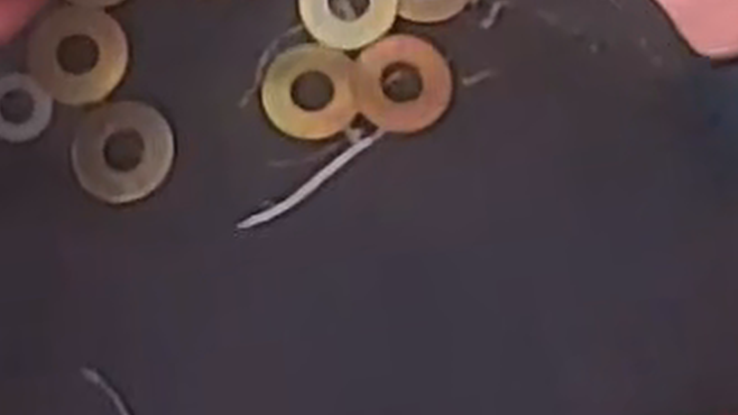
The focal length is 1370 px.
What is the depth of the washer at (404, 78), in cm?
33.4
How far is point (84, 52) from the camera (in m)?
0.336
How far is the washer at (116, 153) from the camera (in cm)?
33.2
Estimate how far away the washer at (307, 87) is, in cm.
33.4
